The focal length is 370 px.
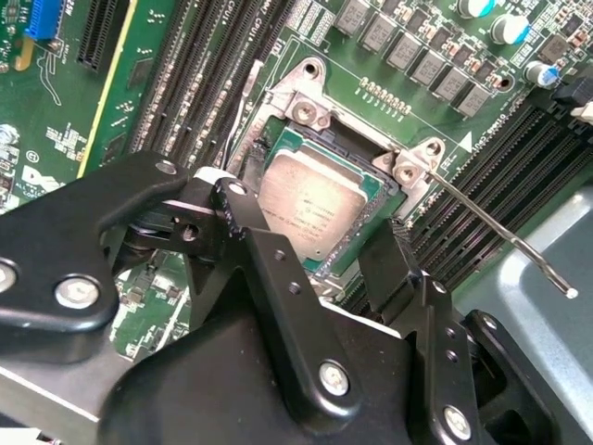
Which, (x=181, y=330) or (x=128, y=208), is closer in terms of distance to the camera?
(x=128, y=208)

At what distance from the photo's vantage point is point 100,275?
0.063m

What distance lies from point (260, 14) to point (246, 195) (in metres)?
0.062

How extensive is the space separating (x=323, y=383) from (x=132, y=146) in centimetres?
12.1

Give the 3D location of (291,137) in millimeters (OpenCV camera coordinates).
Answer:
(-1, -31, 137)

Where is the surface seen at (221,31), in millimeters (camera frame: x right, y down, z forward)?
(-25, -64, 124)

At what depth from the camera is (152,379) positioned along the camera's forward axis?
0.055 meters

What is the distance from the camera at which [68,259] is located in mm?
63

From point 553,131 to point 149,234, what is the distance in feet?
0.477

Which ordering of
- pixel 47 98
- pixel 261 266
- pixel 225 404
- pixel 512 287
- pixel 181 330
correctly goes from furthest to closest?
pixel 181 330, pixel 512 287, pixel 47 98, pixel 261 266, pixel 225 404

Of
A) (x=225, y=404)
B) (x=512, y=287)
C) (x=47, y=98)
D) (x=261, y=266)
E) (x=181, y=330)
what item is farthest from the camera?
(x=181, y=330)

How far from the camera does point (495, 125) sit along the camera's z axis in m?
0.138

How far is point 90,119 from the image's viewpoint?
143 millimetres

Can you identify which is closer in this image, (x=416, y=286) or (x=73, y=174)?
(x=416, y=286)

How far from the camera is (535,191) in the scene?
15.0 cm

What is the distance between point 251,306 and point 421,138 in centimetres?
9.9

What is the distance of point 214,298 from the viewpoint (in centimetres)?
9.8

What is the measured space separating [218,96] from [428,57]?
0.075 m

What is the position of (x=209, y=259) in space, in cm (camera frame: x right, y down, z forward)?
(-2.5, 1.1, 10.8)

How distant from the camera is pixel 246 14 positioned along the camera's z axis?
4.77 inches

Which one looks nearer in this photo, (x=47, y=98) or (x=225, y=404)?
(x=225, y=404)

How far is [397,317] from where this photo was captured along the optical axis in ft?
0.371
